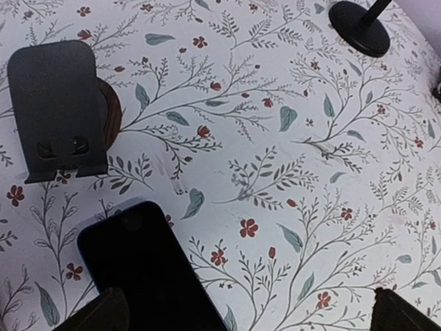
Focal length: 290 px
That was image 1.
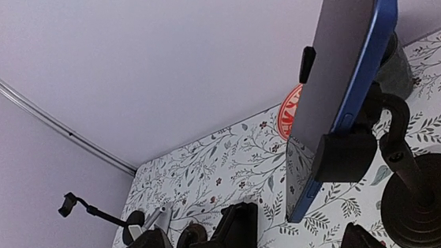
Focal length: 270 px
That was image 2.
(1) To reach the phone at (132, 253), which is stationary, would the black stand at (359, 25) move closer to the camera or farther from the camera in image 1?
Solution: Closer.
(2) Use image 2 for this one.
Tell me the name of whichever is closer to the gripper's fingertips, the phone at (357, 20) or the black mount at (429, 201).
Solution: The phone.
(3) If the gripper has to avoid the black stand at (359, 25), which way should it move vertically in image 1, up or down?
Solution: Down.
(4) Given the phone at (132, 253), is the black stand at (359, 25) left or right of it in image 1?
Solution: Right.
